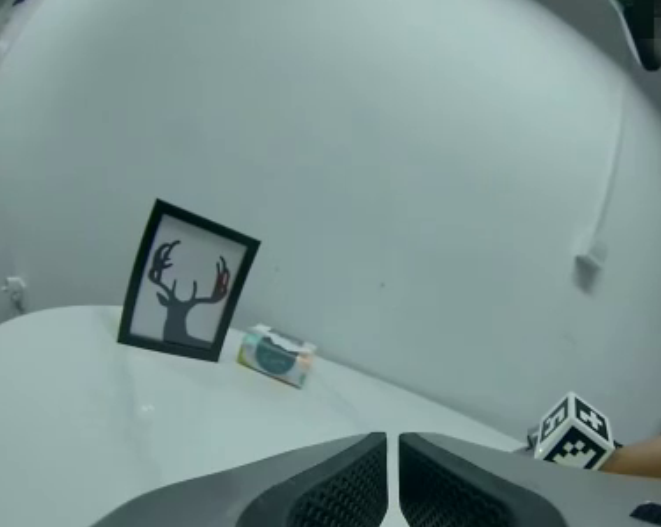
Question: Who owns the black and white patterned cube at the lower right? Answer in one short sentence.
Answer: I can't tell from the photo who owns the cube.

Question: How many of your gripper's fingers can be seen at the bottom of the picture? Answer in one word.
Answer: Two

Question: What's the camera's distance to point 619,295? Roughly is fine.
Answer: 55 centimetres

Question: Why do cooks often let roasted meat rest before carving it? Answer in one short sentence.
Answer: Resting helps the meat keep more of its juices when it is cut.

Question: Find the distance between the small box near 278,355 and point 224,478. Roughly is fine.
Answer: 37 centimetres

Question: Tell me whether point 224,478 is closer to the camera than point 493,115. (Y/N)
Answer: Y

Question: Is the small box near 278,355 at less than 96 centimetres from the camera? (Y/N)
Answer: Y

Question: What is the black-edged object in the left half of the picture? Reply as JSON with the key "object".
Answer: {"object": "framed picture of an antlered deer"}

